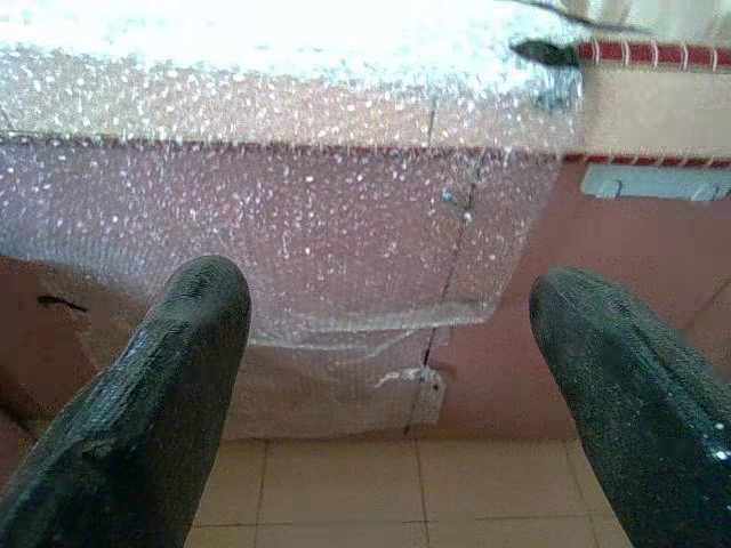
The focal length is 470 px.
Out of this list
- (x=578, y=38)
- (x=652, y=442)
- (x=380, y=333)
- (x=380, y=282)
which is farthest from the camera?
(x=380, y=333)

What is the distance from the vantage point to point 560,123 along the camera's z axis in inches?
12.89

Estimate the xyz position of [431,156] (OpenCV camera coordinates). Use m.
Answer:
(0.043, -0.080, 0.320)

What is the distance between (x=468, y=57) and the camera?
285 millimetres

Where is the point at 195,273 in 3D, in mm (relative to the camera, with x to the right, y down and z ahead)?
(-33, 0, 89)

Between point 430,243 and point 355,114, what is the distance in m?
0.143

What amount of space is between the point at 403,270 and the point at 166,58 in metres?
0.239

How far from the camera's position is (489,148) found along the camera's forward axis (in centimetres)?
32.7

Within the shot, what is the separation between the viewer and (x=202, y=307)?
78 mm

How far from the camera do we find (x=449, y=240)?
0.387m

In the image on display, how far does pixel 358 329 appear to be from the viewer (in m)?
0.483

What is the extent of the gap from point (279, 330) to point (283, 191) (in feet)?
0.571

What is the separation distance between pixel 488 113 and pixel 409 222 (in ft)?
0.326

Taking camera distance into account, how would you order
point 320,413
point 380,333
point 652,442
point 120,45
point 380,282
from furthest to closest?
point 320,413 > point 380,333 > point 380,282 > point 120,45 > point 652,442

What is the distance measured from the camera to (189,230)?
339 millimetres

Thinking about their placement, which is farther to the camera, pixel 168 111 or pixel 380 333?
pixel 380 333

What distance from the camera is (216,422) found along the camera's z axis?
81mm

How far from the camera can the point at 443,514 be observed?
2.674 ft

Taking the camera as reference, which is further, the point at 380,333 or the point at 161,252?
the point at 380,333

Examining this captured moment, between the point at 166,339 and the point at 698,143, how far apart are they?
45.5 cm

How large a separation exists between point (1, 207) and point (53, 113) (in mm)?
94

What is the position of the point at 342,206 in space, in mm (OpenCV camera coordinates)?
(-20, -49, 342)

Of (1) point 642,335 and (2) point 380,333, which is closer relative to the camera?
(1) point 642,335
